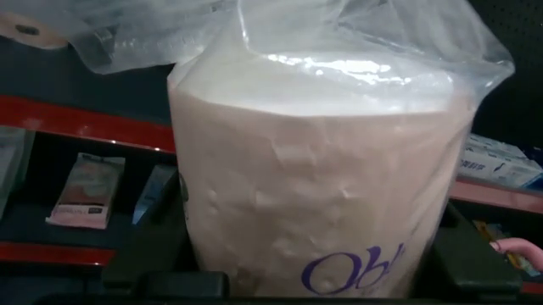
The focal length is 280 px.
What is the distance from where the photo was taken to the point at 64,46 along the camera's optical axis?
412 mm

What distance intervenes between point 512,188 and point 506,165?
8.1 centimetres

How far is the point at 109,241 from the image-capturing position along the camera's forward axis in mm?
607

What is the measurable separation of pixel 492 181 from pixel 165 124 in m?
0.582

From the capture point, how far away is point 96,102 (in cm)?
34.9

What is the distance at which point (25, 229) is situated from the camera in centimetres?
59.8

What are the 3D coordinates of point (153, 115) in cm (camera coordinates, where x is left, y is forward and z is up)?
(15.4, 35.9, 4.7)

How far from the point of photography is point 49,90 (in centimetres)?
34.4

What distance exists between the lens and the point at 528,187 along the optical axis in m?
0.549

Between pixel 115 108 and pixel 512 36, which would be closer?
pixel 115 108

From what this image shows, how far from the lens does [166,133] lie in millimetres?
360

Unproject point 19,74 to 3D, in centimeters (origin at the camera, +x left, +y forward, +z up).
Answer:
(32.0, 34.9, 9.8)

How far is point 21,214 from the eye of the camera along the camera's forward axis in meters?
0.612

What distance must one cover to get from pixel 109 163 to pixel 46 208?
0.524 feet

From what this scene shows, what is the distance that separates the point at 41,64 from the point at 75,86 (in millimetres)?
65

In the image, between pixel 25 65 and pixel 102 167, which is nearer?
pixel 25 65

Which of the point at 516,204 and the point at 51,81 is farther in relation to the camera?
the point at 516,204

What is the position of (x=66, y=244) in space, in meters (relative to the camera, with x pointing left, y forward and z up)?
(0.443, 0.593, -0.199)

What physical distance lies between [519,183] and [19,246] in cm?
102.0

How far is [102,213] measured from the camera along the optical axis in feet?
2.002

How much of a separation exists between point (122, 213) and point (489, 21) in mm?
923
